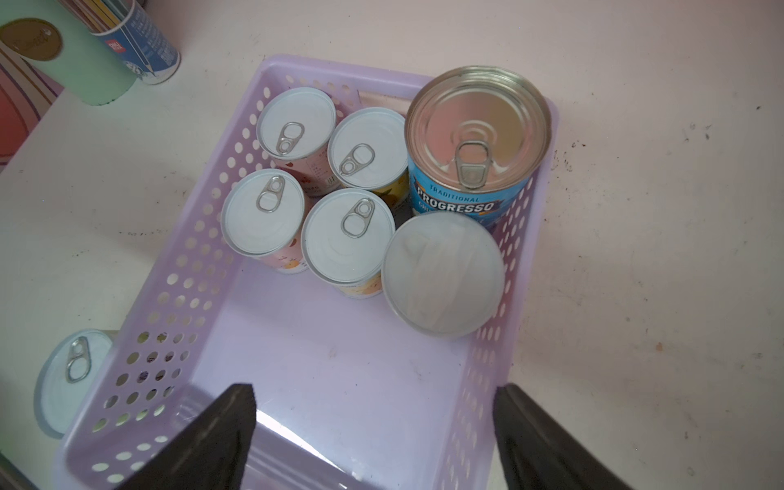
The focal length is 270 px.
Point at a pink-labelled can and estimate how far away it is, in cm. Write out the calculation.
Pixel: (268, 205)
Endpoints: (263, 262), (269, 169)
Size in the image = √((269 - 263)² + (262 - 169)²) = 93 px
Physical size ≈ 8.0 cm
Depth = focal length · physical size / size in the image = 270 · 8.0 / 93 = 23.2 cm
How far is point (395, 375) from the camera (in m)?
0.24
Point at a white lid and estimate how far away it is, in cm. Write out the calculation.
Pixel: (442, 271)
Endpoints: (428, 333), (459, 214)
Size in the image = √((459 - 428)² + (333 - 214)²) = 123 px
Physical size ≈ 7.5 cm
Depth = focal length · physical size / size in the image = 270 · 7.5 / 123 = 16.5 cm
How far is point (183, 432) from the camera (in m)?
0.07
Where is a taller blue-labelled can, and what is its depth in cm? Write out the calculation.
Pixel: (477, 121)
Endpoints: (460, 212), (491, 66)
Size in the image = √((491 - 460)² + (212 - 66)²) = 149 px
Physical size ≈ 9.3 cm
Depth = focal length · physical size / size in the image = 270 · 9.3 / 149 = 16.9 cm
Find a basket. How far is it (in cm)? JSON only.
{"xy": [374, 397], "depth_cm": 23.5}
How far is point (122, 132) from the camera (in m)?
0.38
